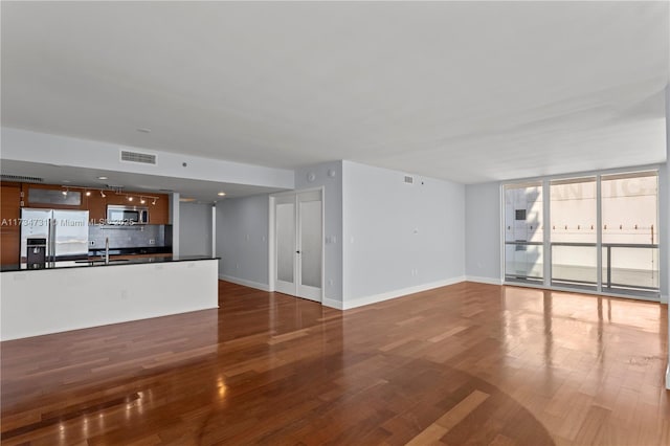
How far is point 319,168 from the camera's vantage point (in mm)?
6539

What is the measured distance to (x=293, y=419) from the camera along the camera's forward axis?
2.53 meters

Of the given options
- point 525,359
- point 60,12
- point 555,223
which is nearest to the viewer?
point 60,12

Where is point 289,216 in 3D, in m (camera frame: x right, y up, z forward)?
(-0.99, 0.15, 7.41)

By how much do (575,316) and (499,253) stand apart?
126 inches

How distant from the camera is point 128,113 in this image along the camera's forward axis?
11.6ft

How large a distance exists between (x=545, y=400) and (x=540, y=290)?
19.1 feet

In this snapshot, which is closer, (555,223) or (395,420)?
(395,420)

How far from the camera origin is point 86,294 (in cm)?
497

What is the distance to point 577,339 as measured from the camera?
4336 mm

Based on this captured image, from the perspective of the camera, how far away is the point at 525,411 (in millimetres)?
2617

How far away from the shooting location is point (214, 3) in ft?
6.08

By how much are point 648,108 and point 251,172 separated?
5636mm

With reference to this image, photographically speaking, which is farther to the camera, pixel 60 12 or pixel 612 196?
pixel 612 196

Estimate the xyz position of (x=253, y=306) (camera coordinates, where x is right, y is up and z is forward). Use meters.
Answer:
(-1.49, -1.53, 6.28)

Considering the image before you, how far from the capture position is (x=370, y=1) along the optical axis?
1836mm

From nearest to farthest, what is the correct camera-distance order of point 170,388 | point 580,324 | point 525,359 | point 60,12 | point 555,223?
point 60,12 < point 170,388 < point 525,359 < point 580,324 < point 555,223

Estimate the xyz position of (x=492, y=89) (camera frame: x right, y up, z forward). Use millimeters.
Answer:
(1374, 1164, 2986)

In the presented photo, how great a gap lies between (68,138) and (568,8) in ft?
17.7

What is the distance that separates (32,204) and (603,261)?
37.3ft

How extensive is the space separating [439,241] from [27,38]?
7.85m

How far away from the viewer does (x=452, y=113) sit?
11.9 feet

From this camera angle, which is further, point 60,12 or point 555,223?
point 555,223
